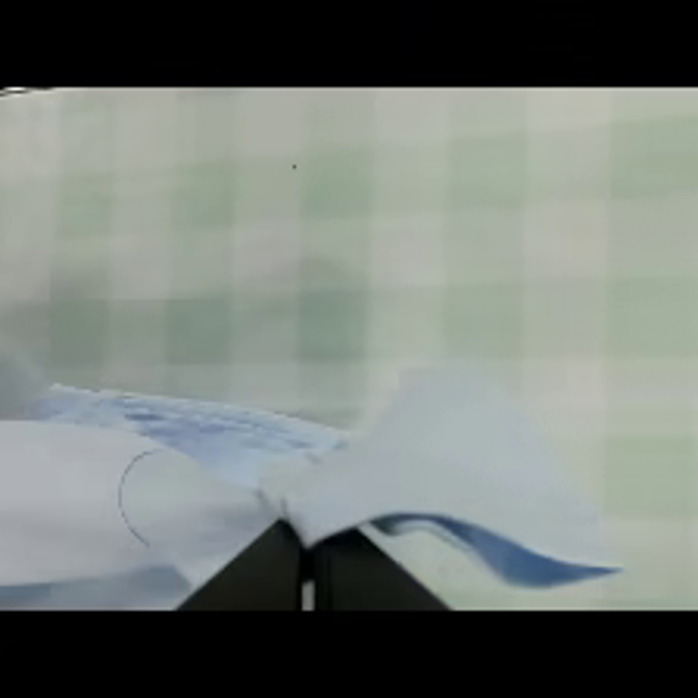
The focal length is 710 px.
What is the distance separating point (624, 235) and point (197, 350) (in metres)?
0.22

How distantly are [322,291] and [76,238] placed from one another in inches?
6.07

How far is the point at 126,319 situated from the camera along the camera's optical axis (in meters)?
0.41

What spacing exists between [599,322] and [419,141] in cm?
12.8

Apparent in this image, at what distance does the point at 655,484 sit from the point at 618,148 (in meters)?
0.16

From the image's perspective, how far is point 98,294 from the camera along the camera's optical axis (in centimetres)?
41.3

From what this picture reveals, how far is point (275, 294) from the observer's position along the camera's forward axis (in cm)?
38.4

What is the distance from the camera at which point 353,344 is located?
37.1 cm

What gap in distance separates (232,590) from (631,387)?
0.852 feet

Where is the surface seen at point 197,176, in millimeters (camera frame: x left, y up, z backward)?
(59, 119, -400)

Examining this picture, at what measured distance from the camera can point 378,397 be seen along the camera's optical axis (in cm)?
36.7

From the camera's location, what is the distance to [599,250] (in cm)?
34.0

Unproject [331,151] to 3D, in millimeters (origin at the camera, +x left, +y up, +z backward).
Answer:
(-15, 126, -379)

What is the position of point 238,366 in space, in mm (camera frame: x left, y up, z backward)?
(35, 12, -388)

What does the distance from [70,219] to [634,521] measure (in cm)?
34.5

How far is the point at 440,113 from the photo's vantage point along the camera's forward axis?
365 mm

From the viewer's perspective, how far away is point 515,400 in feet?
1.14

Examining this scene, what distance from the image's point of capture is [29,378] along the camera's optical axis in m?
0.42
